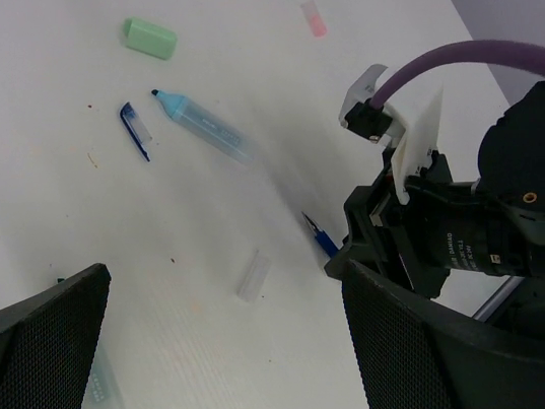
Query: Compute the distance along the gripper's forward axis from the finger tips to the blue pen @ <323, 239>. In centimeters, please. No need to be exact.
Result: 14 centimeters
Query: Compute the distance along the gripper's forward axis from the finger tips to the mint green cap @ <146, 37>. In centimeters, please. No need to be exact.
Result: 25 centimeters
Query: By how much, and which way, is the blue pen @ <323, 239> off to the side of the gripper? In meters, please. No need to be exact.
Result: Right 0.09 meters
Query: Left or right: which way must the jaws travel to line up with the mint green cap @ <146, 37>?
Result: Left
